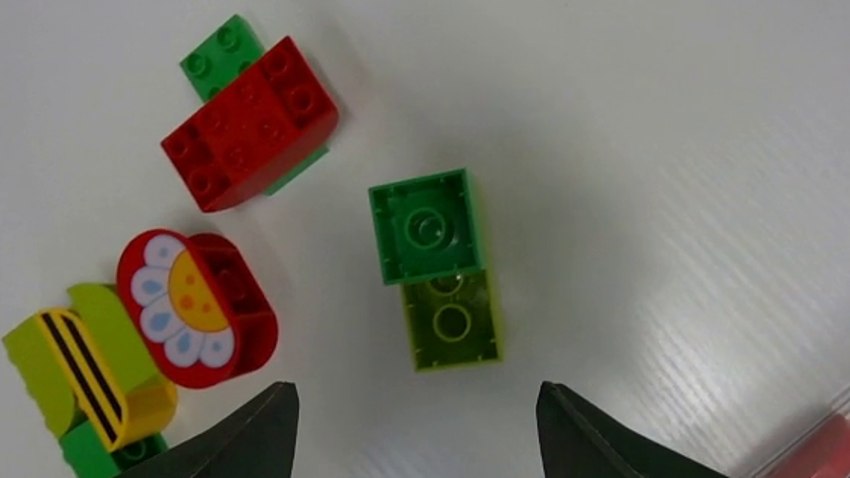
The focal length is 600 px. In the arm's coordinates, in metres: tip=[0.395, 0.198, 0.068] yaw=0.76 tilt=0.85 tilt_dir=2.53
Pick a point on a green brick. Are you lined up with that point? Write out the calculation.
Green brick: at (427, 223)
Where the gripper would land if lowered straight down: (454, 371)
Offset right in the image ≈ -0.006 m
Offset up in the image ≈ 0.049 m
Image right, in the arm's axes = (cos(yaw), sin(yaw)) = (cos(0.76), sin(0.76)) = (0.725, 0.689)
Image up, in the arm's axes = (-sin(yaw), cos(yaw)) = (-0.689, 0.725)
Move = offset right × image right + offset up × image up = -0.006 × (0.725, 0.689) + 0.049 × (-0.689, 0.725) = (-0.038, 0.031) m
Target = tip + move = (0.395, 0.198) + (-0.038, 0.031) = (0.357, 0.229) m
Distance to move = √((-0.038)² + 0.031²) = 0.049 m
Lined up (within 0.02 m)? 0.049 ≥ 0.02, so no
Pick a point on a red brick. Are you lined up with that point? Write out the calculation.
Red brick: at (248, 125)
Where the gripper would land if lowered straight down: (454, 371)
Offset right in the image ≈ -0.073 m
Offset up in the image ≈ 0.087 m
Image right, in the arm's axes = (cos(yaw), sin(yaw)) = (cos(0.76), sin(0.76)) = (0.725, 0.689)
Image up, in the arm's axes = (-sin(yaw), cos(yaw)) = (-0.689, 0.725)
Move = offset right × image right + offset up × image up = -0.073 × (0.725, 0.689) + 0.087 × (-0.689, 0.725) = (-0.113, 0.013) m
Target = tip + move = (0.395, 0.198) + (-0.113, 0.013) = (0.282, 0.211) m
Distance to move = √((-0.113)² + 0.013²) = 0.114 m
Lined up (within 0.02 m)? 0.114 ≥ 0.02, so no
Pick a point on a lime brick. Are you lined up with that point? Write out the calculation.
Lime brick: at (451, 319)
Where the gripper would land if lowered straight down: (454, 371)
Offset right in the image ≈ -0.001 m
Offset up in the image ≈ 0.018 m
Image right, in the arm's axes = (cos(yaw), sin(yaw)) = (cos(0.76), sin(0.76)) = (0.725, 0.689)
Image up, in the arm's axes = (-sin(yaw), cos(yaw)) = (-0.689, 0.725)
Move = offset right × image right + offset up × image up = -0.001 × (0.725, 0.689) + 0.018 × (-0.689, 0.725) = (-0.013, 0.012) m
Target = tip + move = (0.395, 0.198) + (-0.013, 0.012) = (0.382, 0.210) m
Distance to move = √((-0.013)² + 0.012²) = 0.018 m
Lined up (within 0.02 m)? 0.018 < 0.02, so yes
